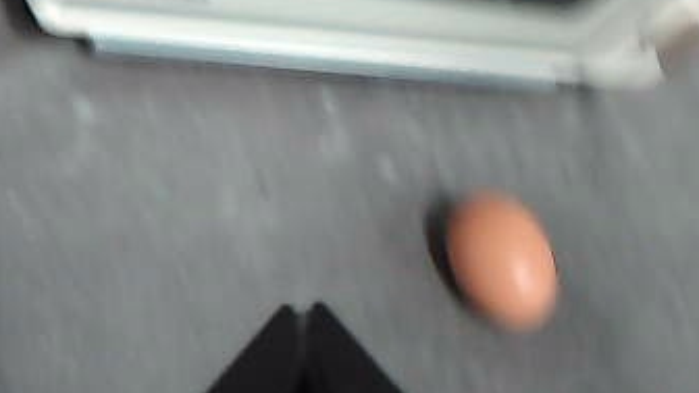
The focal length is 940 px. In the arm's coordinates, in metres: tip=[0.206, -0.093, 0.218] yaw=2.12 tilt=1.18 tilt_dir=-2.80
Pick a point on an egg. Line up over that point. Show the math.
Egg: pixel (502, 260)
Spot straight below the gripper: below the image
Error right in the image ≈ 0.181 m
Error up in the image ≈ 0.173 m
Image right, in the arm's axes = (cos(yaw), sin(yaw)) = (cos(2.12), sin(2.12)) = (-0.522, 0.853)
Image up, in the arm's axes = (-sin(yaw), cos(yaw)) = (-0.853, -0.522)
Move = error right · image right + error up · image up = 0.181 · (-0.522, 0.853) + 0.173 · (-0.853, -0.522) = (-0.242, 0.064) m
New position = tip + move = (0.206, -0.093) + (-0.242, 0.064) = (-0.036, -0.029) m
Distance to move = √((-0.242)² + 0.064²) = 0.250 m
Lined up already (within 0.02 m)? 0.250 ≥ 0.02, so no
